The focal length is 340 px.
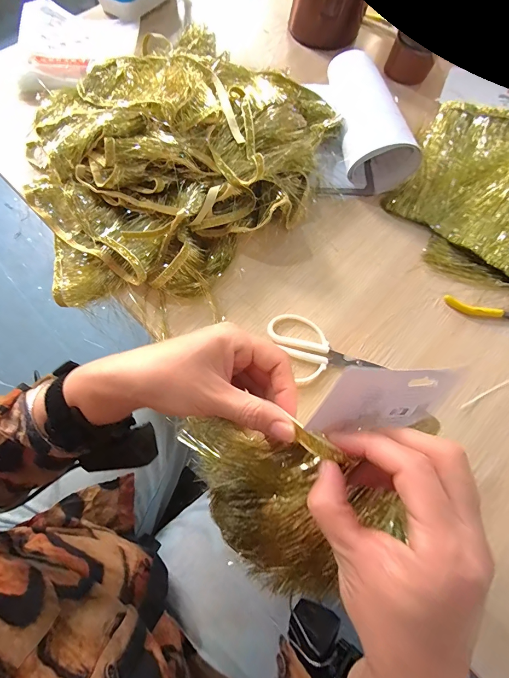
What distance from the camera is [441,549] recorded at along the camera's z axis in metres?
0.183

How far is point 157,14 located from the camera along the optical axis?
0.552m

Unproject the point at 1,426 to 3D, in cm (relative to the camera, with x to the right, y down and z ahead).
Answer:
(-20.1, 6.6, 24.3)

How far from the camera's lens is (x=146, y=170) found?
1.238ft

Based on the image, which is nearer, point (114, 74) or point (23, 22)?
point (114, 74)

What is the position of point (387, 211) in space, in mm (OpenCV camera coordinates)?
(176, -186, 491)

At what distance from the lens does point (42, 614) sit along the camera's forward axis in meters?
0.243

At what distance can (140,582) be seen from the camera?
0.399m

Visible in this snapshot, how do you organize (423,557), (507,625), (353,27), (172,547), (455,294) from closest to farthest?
(423,557)
(507,625)
(455,294)
(172,547)
(353,27)

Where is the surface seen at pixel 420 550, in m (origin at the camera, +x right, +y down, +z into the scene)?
(0.074, 0.098, 0.187)

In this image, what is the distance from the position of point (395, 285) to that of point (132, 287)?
330mm

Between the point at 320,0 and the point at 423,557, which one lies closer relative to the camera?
the point at 423,557

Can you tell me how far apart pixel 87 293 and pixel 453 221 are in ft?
1.554

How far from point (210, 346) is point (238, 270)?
0.670ft

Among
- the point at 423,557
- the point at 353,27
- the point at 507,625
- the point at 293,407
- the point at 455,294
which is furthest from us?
the point at 353,27

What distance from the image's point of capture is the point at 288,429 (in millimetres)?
233

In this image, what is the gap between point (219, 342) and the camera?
0.241 meters

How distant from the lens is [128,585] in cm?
38.8

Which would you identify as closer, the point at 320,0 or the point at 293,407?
the point at 293,407

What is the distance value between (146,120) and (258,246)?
0.205 meters

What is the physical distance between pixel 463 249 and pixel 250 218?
0.900 feet

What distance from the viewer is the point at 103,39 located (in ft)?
1.621

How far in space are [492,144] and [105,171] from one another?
1.692ft
